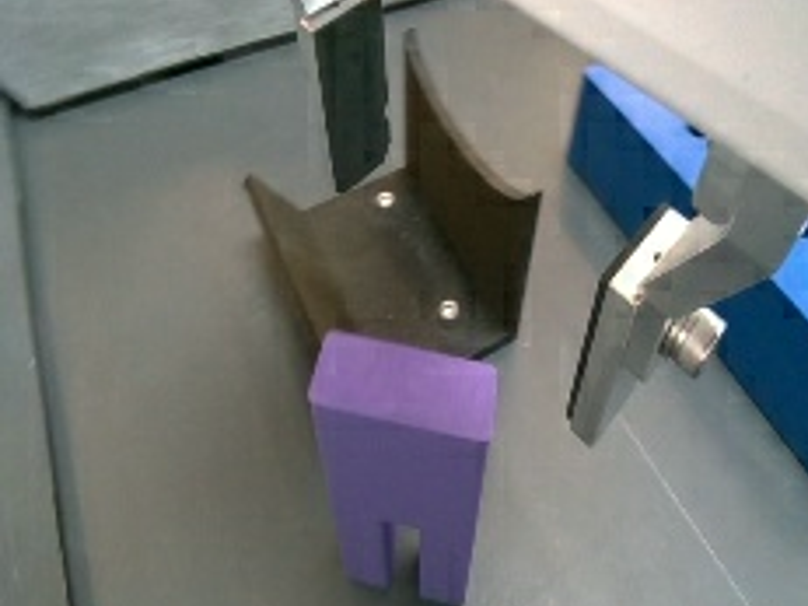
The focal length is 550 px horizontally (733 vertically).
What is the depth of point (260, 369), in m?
0.283
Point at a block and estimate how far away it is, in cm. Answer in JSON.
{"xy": [407, 436], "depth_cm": 15.5}
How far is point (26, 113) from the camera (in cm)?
37.4
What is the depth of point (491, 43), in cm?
43.7
